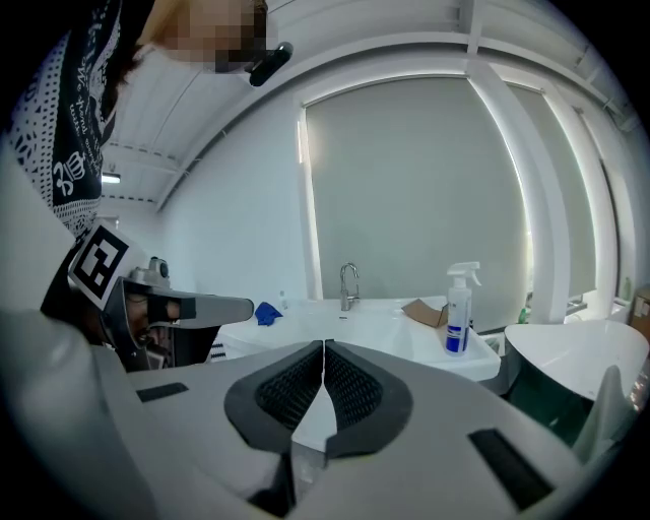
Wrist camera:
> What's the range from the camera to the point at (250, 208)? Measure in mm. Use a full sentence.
The depth of the point at (250, 208) is 1179 mm.
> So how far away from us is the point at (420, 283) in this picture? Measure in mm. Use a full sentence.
The camera sees the point at (420, 283) at a depth of 853 mm.
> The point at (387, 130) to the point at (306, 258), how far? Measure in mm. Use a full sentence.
As the crow flies, the point at (387, 130) to the point at (306, 258) is 1120 mm.
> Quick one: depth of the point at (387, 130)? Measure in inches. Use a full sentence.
The point at (387, 130) has a depth from the camera of 33.3 in.
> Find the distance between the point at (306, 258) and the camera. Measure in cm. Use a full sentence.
The camera sees the point at (306, 258) at a depth of 99.8 cm.
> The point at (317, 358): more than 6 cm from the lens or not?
yes
